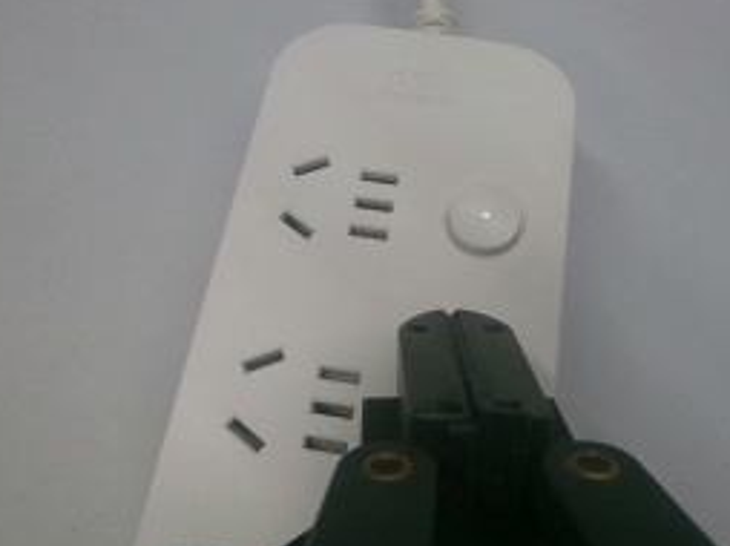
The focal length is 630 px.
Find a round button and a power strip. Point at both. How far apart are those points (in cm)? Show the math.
Round button: at (490, 216), depth ≈ 12.1 cm
Power strip: at (349, 308), depth ≈ 11.6 cm
Difference across the image ≈ 3.2 cm
Depth difference = 12.1 − 11.6 = 0.5 cm
Total distance = √(difference across the image² + depth difference²) = √(3.2² + 0.5²) = 3.2 cm
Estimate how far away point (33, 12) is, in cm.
18.3
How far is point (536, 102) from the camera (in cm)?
13.2
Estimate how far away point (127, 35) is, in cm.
18.0
